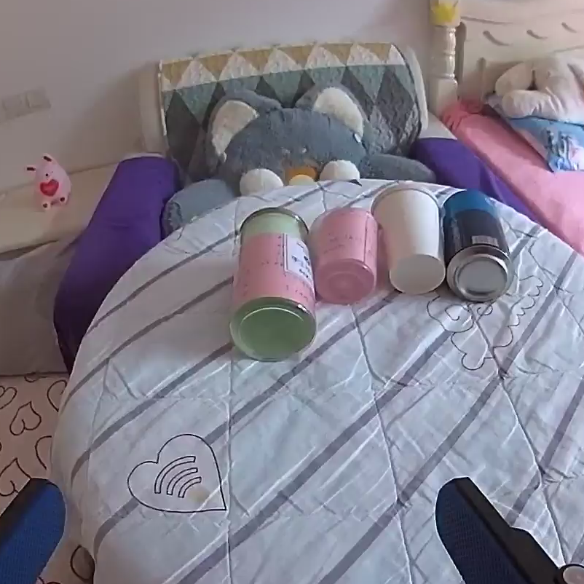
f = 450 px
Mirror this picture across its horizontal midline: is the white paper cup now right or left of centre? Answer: Right
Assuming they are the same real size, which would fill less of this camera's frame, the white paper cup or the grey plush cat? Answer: The grey plush cat
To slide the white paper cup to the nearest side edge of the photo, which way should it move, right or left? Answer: Right
